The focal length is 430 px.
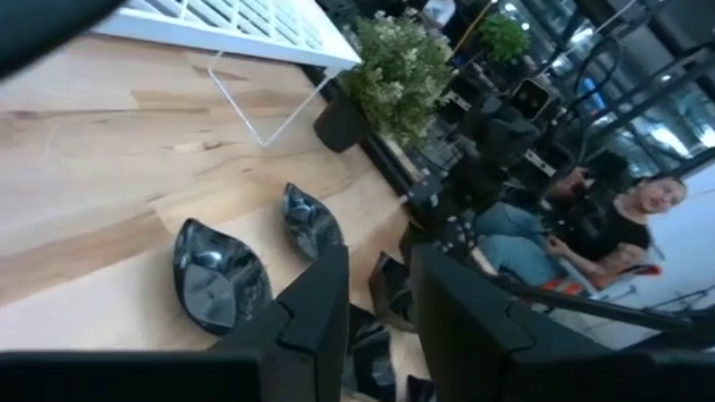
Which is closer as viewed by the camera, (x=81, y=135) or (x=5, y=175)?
(x=5, y=175)

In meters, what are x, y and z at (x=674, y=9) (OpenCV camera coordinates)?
(2.396, -1.445, 3.260)

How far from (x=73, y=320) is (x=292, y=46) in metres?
0.241

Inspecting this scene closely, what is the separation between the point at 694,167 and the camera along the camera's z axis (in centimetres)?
328.8

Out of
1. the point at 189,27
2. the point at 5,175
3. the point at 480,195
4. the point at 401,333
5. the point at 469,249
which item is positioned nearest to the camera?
the point at 189,27

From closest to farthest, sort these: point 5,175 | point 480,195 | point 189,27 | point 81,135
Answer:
1. point 189,27
2. point 5,175
3. point 81,135
4. point 480,195

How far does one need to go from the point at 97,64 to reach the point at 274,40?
0.640ft

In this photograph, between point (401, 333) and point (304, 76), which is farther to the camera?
point (304, 76)

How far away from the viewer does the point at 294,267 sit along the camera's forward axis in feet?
1.398

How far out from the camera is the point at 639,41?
3.263m

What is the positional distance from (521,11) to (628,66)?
945mm

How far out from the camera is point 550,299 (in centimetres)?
70.0

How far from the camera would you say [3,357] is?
0.034 meters

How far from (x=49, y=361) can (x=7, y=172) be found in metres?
0.310

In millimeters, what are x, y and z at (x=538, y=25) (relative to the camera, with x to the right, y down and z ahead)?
(1498, -1452, 3553)

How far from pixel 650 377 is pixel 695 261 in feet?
13.087

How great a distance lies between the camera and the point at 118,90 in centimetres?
38.8

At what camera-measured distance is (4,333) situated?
21.7cm

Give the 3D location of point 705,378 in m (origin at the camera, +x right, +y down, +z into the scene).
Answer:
(0.029, 0.015, 0.037)

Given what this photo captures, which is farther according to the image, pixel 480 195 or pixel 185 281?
pixel 480 195

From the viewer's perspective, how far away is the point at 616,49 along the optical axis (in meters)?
3.322

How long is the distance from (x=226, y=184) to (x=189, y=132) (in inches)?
2.60

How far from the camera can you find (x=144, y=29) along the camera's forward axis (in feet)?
0.672
